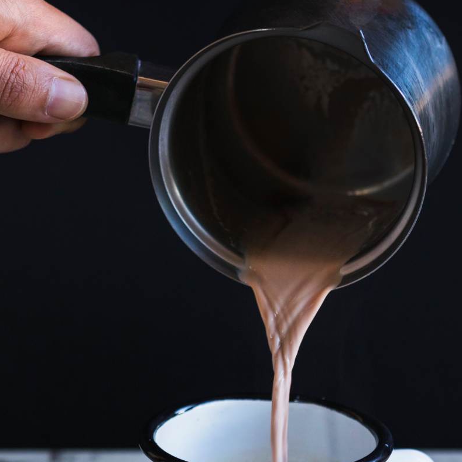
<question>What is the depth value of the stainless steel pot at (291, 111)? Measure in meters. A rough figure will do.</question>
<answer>0.54 m</answer>
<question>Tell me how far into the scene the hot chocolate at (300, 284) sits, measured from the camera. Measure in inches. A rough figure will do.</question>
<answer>21 in</answer>
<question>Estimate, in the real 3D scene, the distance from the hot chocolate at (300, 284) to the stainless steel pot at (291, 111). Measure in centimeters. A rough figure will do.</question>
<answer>6 cm</answer>
